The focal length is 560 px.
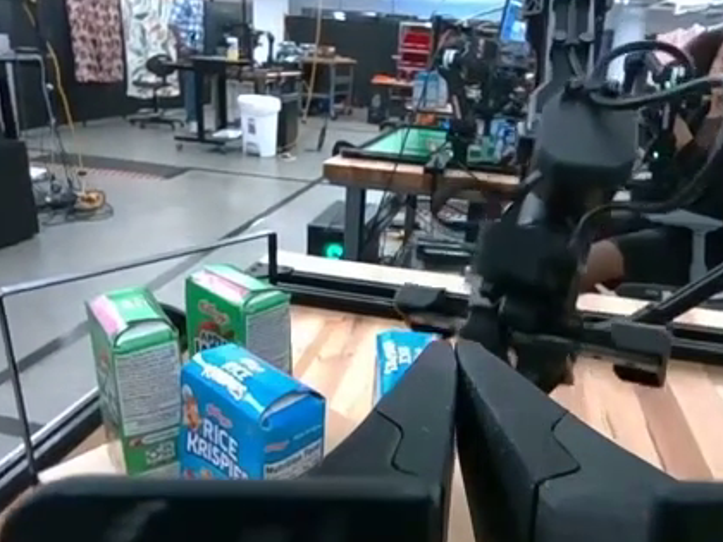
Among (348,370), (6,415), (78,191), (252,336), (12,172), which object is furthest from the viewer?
(78,191)

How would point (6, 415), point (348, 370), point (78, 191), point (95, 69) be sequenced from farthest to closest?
point (95, 69) → point (78, 191) → point (6, 415) → point (348, 370)

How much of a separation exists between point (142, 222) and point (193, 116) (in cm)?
218.6

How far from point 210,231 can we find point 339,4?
8.332 feet

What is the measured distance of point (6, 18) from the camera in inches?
146.11

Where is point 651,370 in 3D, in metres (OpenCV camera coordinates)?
(0.179, 0.062, 0.329)

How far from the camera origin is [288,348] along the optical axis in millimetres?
400

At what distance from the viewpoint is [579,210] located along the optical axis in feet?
1.17

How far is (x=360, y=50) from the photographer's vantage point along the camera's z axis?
475.8 cm

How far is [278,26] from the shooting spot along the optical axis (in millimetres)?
4872

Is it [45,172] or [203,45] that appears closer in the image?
[45,172]

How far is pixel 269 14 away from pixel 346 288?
471.3 centimetres

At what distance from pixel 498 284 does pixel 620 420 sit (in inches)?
10.85

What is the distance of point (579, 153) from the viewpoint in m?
0.33

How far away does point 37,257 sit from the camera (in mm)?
2912

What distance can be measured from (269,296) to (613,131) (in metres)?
0.25

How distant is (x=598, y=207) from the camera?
1.162 feet

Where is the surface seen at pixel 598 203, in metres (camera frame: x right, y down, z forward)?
(0.155, -0.044, 0.353)

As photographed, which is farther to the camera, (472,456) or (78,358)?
(78,358)

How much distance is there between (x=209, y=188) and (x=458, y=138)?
2.65 metres

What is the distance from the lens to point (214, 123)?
5.38 meters

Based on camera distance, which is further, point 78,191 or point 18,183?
point 78,191

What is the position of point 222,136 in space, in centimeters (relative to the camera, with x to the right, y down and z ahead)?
(-123.3, -121.0, 513.8)
